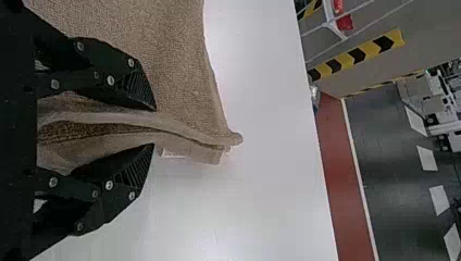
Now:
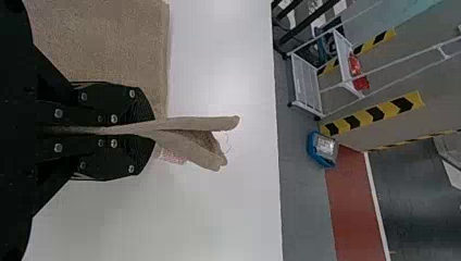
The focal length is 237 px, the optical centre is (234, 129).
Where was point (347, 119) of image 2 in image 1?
[329, 63]
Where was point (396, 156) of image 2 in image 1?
[368, 102]
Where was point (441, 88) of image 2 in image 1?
[422, 23]
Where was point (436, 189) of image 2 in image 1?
[399, 132]
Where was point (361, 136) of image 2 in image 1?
[341, 81]
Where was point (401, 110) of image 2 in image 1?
[382, 49]
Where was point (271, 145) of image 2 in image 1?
[296, 46]
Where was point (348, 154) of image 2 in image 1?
[327, 101]
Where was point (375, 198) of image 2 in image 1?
[351, 141]
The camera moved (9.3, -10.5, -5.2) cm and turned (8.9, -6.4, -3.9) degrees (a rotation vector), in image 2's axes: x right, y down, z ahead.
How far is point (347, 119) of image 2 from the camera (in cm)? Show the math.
Same point in image 1: (329, 63)
Lens distortion: small
Without the rotation = (329, 63) rotated by (-8.9, 6.4, 3.9) degrees = (361, 106)
Shift in x = 361 - 347 = 14 px
Pixels from centre = 361 - 234 = 127 px
Depth = (focal length * move right - pixels from centre * move ahead) / shift = (237 * 9.3 - 127 * (-5.2)) / 14 = (2204.1 - (-660.4)) / 14 = 2864.5 / 14 = 204.6 cm
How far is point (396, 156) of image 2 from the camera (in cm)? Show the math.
Same point in image 1: (368, 102)
Lens distortion: small
Without the rotation = (368, 102) rotated by (-8.9, 6.4, 3.9) degrees = (405, 149)
Shift in x = 405 - 396 = 9 px, too small to triangulate
Estimated depth ≈ 338.9 cm
